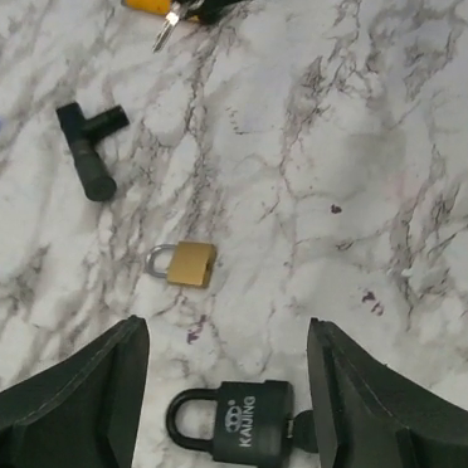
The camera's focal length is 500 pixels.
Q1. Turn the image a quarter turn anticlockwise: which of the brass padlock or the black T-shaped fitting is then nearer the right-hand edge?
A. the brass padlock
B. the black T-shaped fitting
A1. A

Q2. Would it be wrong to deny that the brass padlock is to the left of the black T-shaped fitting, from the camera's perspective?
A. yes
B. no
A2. B

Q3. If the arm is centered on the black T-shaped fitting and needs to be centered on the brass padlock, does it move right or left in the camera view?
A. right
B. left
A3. A

